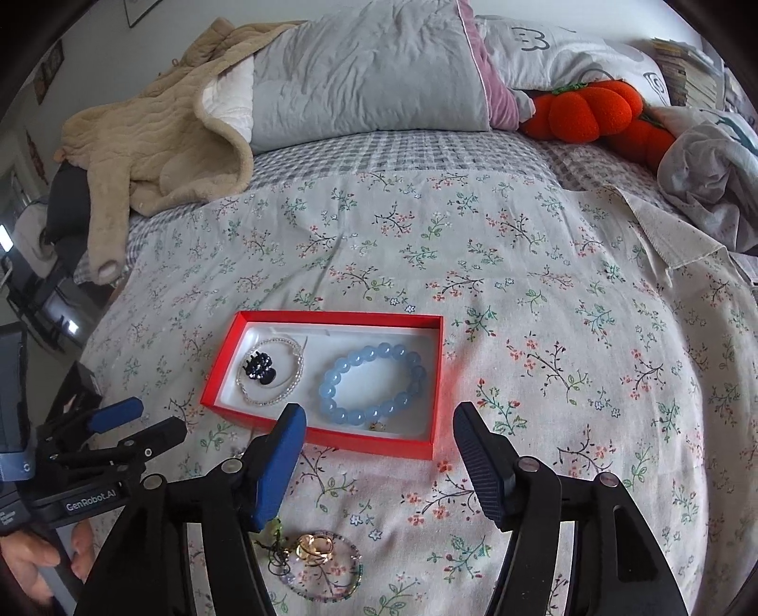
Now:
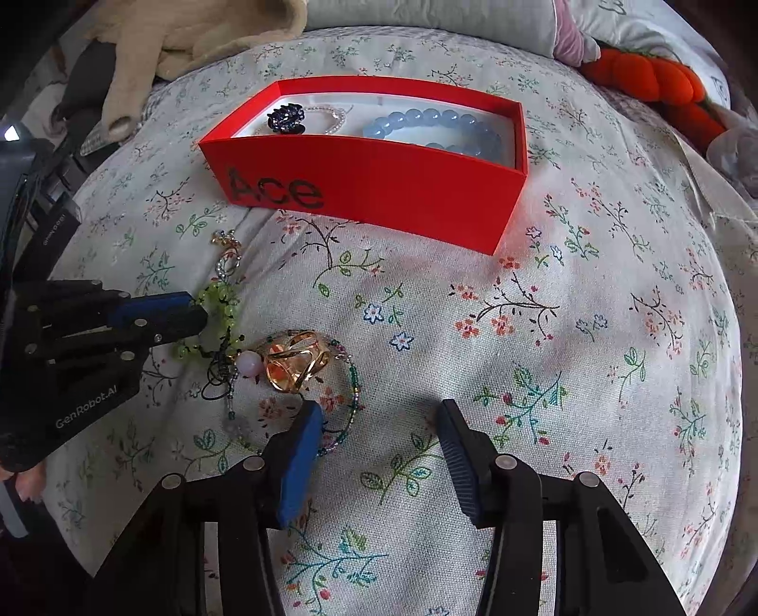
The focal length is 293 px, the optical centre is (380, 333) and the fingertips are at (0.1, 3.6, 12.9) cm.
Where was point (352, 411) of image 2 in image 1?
[353, 576]
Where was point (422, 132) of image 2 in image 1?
[365, 369]
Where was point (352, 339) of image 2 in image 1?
[346, 535]
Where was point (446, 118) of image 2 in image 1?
[381, 351]
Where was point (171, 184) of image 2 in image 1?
[180, 391]
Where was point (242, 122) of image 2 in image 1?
[224, 367]
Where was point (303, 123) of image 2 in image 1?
[272, 366]
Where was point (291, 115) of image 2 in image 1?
[261, 365]
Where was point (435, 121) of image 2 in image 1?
[373, 356]
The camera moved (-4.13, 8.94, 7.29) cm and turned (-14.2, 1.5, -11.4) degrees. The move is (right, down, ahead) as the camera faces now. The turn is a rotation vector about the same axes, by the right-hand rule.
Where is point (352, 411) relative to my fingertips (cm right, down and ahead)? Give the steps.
Same point in image 1: (353, 576)
Lens distortion: too large to triangulate
Depth ~ 11.6 cm
Right of the camera = (x - centre x) * depth / focal length = (352 - 380) * 11.6 / 293 = -1.1 cm
Down from the camera = (y - centre y) * depth / focal length = (411 - 333) * 11.6 / 293 = 3.1 cm
From the fingertips = (right, down, depth) - fingertips = (-1.1, 3.1, 11.6) - (0.1, 3.6, 12.9) = (-1.2, -0.5, -1.3) cm
Would closing now pinch that exact spot? yes
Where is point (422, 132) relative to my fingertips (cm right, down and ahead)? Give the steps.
Same point in image 1: (365, 369)
Lens distortion: too large to triangulate
Depth ~ 13.5 cm
Right of the camera ~ 2.4 cm
Down from the camera ~ -11.3 cm
From the fingertips = (right, down, depth) - fingertips = (2.4, -11.3, 13.5) - (0.1, 3.6, 12.9) = (2.3, -14.9, 0.6) cm
Would closing now pinch that exact spot? no
